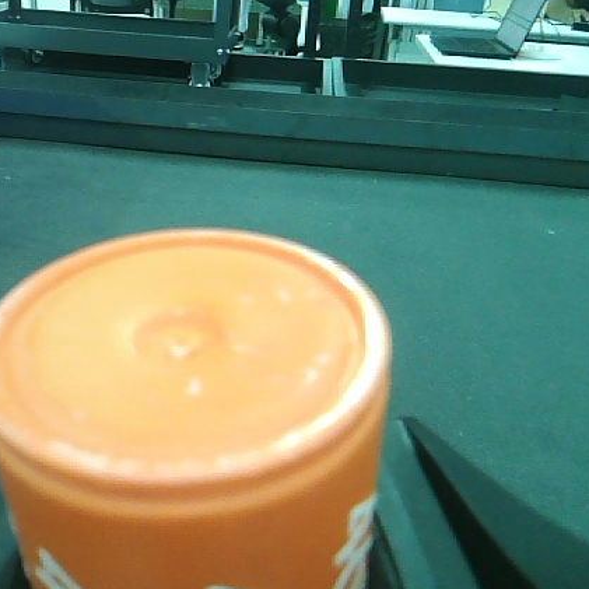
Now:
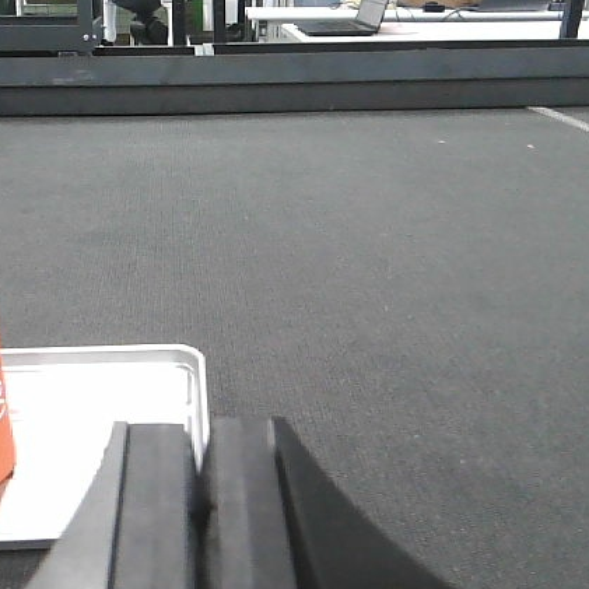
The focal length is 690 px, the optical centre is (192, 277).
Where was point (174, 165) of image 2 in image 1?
[288, 231]
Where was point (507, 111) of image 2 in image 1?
out of view
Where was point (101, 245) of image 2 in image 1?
hidden
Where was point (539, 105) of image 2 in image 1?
out of view
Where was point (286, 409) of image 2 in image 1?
hidden
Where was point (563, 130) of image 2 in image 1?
out of view
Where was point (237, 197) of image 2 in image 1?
hidden
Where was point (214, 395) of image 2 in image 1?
hidden
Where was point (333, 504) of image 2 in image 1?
on the gripper
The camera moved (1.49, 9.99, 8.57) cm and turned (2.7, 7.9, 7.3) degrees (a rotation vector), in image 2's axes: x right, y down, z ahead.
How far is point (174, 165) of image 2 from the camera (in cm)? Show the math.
Match in image 1: (288, 231)
Lens distortion: small
Without the rotation = (288, 231) rotated by (-2.7, -7.9, -7.3) degrees = (188, 258)
Parallax in y = 258 - 165 = 93 px
Pixels from centre = 258 - 277 = -19 px
Depth = (focal length · move down - pixels from centre · move ahead) / parallax = (690 · 9.99 - (-19) · 8.57) / 93 = (6893.1 - (-162.83)) / 93 = 7055.93 / 93 = 75.9 cm
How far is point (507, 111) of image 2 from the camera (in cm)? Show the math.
Match in image 1: out of view, so can't triangulate
Depth by eye ≈ 97.7 cm
